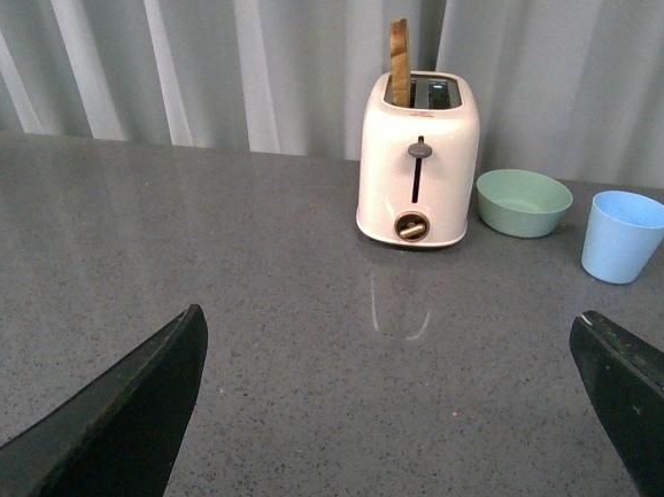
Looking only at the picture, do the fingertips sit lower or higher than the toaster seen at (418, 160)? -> lower
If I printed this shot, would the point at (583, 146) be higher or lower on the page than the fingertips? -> higher
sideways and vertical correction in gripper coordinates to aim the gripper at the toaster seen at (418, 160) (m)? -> 0.068 m right, 0.106 m down
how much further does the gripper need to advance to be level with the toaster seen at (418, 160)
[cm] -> 36.5 cm
